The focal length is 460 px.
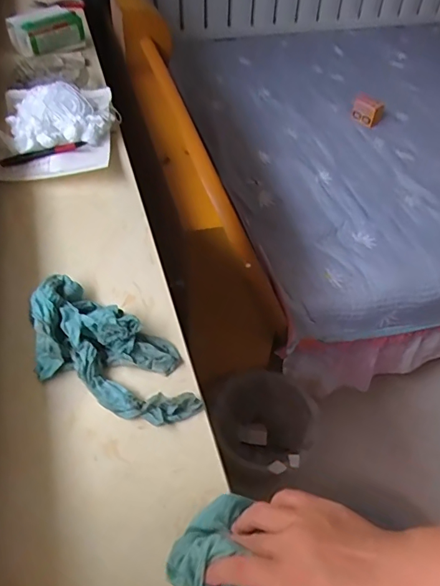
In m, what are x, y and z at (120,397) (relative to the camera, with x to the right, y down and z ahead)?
(-0.102, 0.107, 0.475)

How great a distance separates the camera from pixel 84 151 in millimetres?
787

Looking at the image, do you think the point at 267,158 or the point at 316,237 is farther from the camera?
the point at 267,158

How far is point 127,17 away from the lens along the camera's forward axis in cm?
138.5

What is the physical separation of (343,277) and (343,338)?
17.5 centimetres

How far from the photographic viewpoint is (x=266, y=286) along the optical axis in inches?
39.29

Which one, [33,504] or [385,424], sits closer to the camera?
[33,504]

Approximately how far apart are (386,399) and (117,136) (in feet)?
3.785

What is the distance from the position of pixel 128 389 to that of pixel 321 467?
1.134 m

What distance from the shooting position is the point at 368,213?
1.495m

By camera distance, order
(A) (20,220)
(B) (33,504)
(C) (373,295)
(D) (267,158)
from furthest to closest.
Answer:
(D) (267,158)
(C) (373,295)
(A) (20,220)
(B) (33,504)

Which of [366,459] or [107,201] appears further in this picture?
[366,459]

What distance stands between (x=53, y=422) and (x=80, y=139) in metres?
0.514

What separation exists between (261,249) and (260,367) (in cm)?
34.2

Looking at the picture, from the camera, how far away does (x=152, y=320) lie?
0.574 m

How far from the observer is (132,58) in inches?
55.34

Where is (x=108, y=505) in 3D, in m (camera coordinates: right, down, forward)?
(-0.101, 0.194, 0.420)

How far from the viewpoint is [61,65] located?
1021 mm

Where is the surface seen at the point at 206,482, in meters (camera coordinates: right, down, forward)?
(-0.013, 0.180, 0.436)

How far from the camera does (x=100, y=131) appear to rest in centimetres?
81.6

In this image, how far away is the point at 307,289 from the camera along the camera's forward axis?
4.151 feet

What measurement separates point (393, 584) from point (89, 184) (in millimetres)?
654

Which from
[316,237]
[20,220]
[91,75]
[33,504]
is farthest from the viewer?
[316,237]
